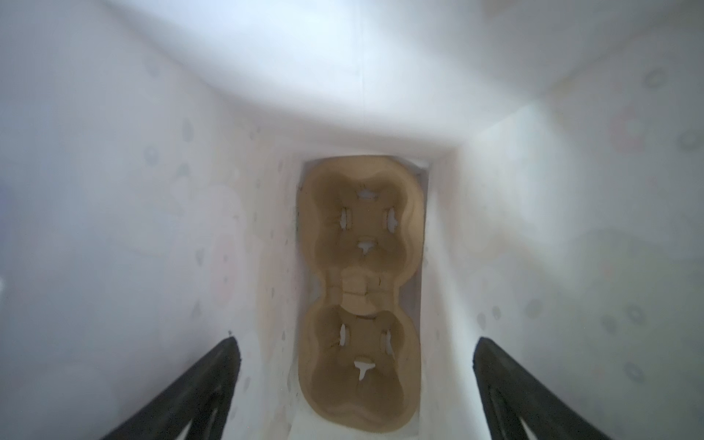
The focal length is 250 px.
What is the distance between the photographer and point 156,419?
65 millimetres

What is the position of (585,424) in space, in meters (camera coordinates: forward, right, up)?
(0.055, 0.051, -0.045)

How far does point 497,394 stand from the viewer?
7.9 cm

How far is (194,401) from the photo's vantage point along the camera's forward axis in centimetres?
7.8

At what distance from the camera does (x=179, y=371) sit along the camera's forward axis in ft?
0.35

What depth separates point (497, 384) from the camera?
0.254 ft

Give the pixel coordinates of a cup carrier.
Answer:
(360, 266)

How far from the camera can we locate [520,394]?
0.217 feet

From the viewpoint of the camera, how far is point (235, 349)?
0.325ft

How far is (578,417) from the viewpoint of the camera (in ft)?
0.19
